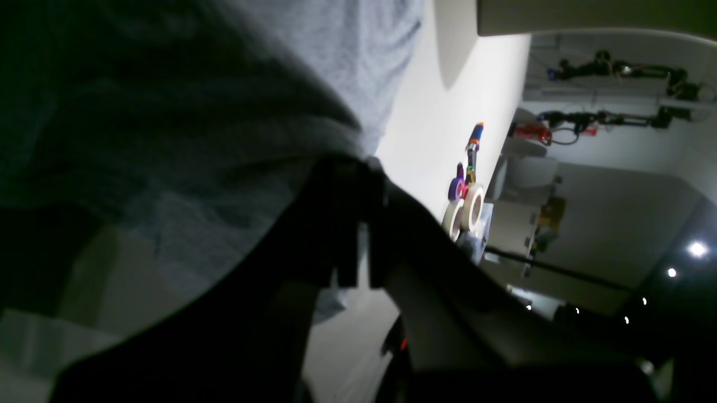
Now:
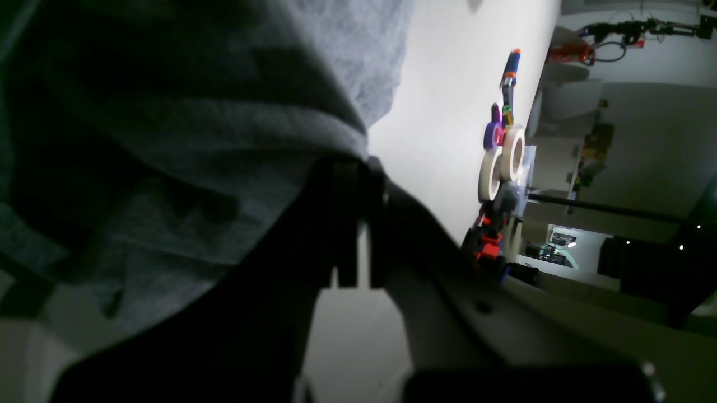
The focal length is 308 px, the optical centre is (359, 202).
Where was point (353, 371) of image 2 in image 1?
[316, 374]
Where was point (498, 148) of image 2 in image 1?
[460, 200]
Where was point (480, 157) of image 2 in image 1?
[444, 206]
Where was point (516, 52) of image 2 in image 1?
[480, 125]
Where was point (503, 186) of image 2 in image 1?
[462, 235]
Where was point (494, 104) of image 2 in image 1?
[459, 163]
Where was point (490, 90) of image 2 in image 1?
[456, 151]
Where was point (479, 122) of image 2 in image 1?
[446, 178]
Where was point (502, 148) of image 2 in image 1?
[464, 201]
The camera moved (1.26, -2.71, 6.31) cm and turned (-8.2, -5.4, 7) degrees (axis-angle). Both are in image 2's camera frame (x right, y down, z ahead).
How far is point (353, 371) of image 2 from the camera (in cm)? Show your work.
Match in image 1: (316, 374)
Lens distortion: small
Without the rotation = (316, 374) rotated by (8.2, 5.4, -7) degrees = (364, 321)
Parallax in y = 321 − 371 = -50 px
Pixels from centre = 321 − 202 = 119 px
Depth = (focal length × move down − pixels from centre × move ahead) ÷ parallax = (308 × (-2.71) − 119 × 6.31) ÷ (-50) = (-834.68 − 750.89) ÷ (-50) = -1585.57 ÷ (-50) = 31.7 cm
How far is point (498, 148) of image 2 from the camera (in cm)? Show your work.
Match in image 1: (460, 200)
Lens distortion: small
Without the rotation = (460, 200) rotated by (8.2, 5.4, -7) degrees = (491, 140)
Parallax in y = 140 − 148 = -8 px, too small to triangulate
Estimated depth ≈ 63.8 cm
